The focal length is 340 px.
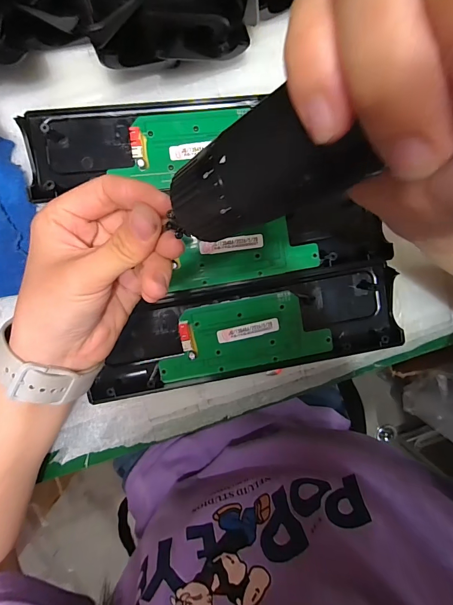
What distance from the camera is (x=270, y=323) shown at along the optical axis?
0.271 metres

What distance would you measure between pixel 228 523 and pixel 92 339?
180mm

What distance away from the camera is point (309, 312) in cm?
27.5

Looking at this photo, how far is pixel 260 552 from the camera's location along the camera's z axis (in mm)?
237

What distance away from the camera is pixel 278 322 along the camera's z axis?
0.271 meters

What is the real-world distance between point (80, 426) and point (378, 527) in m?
0.230

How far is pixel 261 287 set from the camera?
0.887 feet

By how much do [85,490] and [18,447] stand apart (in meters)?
1.107

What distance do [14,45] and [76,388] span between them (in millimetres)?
228

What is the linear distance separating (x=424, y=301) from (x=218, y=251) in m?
0.180

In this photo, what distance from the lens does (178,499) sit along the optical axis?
1.033ft

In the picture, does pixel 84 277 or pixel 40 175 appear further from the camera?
pixel 40 175

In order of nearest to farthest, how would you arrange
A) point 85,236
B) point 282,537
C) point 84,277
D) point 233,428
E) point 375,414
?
point 84,277 < point 85,236 < point 282,537 < point 233,428 < point 375,414

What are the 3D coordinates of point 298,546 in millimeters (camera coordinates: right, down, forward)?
(49, 165, 231)

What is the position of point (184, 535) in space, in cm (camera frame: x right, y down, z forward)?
(-3.2, 17.6, 25.9)

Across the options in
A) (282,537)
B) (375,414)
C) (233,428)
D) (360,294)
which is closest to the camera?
(282,537)

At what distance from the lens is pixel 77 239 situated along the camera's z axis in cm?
18.6

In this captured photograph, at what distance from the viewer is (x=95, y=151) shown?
26.0 cm

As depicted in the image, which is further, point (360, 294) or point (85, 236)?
point (360, 294)

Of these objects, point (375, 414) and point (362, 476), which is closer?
point (362, 476)

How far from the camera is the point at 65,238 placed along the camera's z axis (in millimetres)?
184

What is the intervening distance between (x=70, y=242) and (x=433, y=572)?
268mm

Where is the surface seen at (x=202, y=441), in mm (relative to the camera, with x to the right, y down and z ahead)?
(-28, 158, 389)
